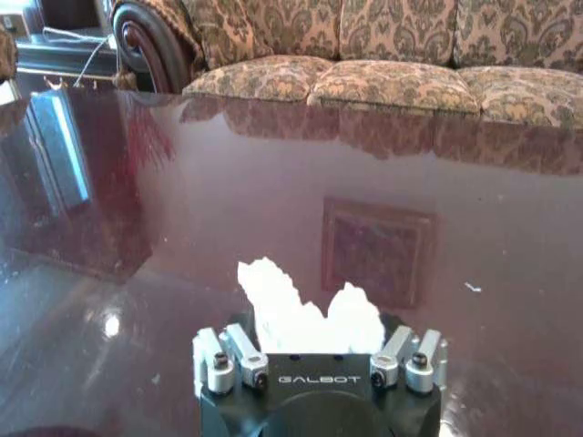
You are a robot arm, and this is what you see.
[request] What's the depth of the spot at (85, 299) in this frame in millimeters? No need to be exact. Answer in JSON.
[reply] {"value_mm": 295}
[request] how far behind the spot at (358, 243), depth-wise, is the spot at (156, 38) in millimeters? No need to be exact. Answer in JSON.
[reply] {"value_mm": 868}
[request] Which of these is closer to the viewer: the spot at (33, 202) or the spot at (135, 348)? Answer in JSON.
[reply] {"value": "spot at (135, 348)"}
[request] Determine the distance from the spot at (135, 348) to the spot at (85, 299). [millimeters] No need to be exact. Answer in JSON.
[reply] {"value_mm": 86}
